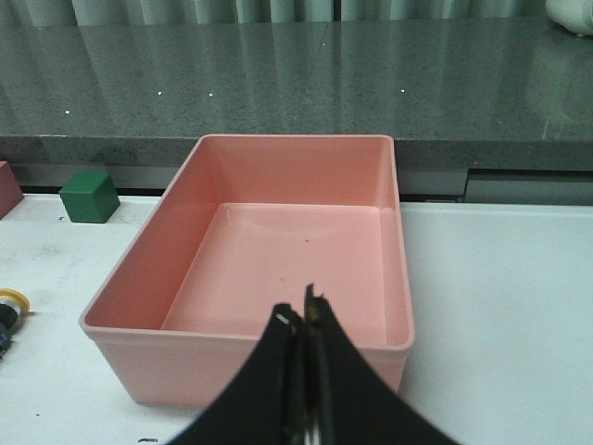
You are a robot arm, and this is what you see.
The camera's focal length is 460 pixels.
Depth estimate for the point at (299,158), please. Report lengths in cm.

57.2 cm

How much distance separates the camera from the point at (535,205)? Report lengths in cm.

59.0 cm

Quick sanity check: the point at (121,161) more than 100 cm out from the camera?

no

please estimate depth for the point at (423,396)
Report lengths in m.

0.380 m

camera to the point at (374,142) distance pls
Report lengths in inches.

21.5 in

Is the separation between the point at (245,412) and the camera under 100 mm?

yes

